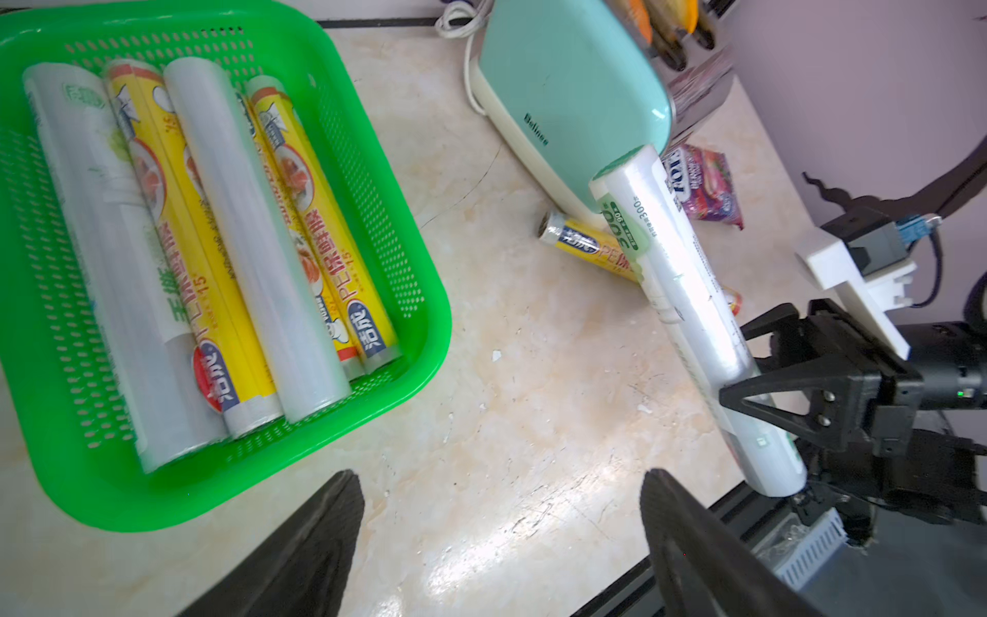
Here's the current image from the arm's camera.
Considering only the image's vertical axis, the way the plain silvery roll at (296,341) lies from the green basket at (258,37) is down.
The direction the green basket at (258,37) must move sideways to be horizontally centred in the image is right.
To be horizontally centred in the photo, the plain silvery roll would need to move right.
